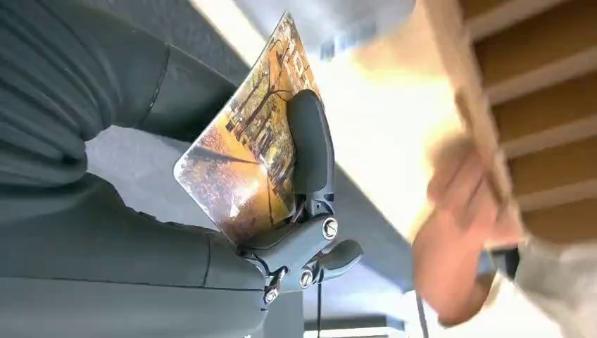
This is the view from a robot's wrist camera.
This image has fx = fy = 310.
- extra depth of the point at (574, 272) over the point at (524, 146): 374 mm
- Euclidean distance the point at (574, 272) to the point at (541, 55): 571 mm
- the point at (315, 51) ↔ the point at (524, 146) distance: 119 mm
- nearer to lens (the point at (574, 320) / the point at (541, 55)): the point at (541, 55)
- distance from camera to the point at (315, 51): 183 mm
